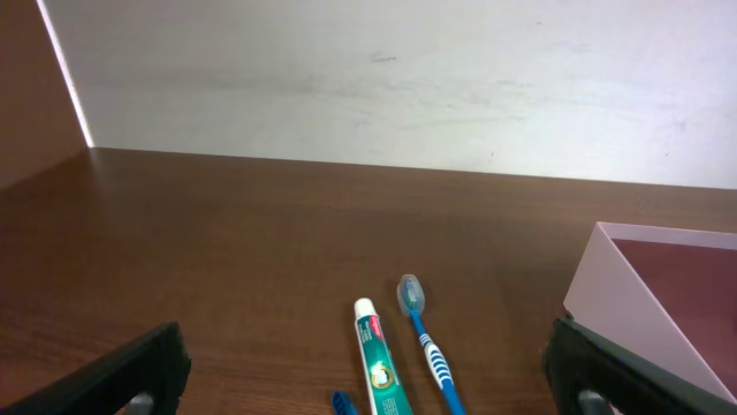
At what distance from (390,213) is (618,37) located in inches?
15.52

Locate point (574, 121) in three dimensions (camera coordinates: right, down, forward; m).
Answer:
(0.312, -0.133, 0.566)

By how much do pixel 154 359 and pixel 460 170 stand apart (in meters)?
0.586

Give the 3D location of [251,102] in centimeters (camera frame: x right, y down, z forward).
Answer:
(-18.8, -17.1, 59.8)

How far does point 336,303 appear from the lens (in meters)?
0.345

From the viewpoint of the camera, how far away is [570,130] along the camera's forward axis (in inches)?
22.60

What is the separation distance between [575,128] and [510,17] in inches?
7.70

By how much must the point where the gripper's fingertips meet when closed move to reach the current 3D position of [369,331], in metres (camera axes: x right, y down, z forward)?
(0.001, 0.062, 0.195)

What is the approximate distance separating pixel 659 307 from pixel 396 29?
457 mm

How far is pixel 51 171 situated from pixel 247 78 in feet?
1.097

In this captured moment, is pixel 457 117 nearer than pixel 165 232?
No

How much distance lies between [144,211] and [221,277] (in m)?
0.186

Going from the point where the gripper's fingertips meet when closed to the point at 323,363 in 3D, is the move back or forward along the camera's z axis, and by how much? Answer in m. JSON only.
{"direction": "forward", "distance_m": 0.193}

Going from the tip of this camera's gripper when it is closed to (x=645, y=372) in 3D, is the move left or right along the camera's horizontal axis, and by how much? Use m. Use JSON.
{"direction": "right", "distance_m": 0.050}

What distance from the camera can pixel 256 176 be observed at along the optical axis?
1.889 ft

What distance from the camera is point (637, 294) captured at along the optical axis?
0.800 feet

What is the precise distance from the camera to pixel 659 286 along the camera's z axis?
1.065ft

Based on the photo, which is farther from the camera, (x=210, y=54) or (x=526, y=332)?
(x=210, y=54)

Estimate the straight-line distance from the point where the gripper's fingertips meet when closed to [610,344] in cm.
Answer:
5.5

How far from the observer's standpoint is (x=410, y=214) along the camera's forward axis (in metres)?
0.493

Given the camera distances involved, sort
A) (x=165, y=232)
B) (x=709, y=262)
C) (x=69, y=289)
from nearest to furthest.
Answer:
(x=709, y=262)
(x=69, y=289)
(x=165, y=232)

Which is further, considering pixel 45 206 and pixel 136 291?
pixel 45 206

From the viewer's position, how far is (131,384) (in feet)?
0.242

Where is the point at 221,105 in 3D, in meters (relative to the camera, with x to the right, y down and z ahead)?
(-0.240, -0.168, 0.606)

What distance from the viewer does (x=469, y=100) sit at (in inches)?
22.31

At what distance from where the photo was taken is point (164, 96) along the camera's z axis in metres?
0.607

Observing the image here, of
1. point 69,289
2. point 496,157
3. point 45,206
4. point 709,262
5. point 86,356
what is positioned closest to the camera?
point 86,356
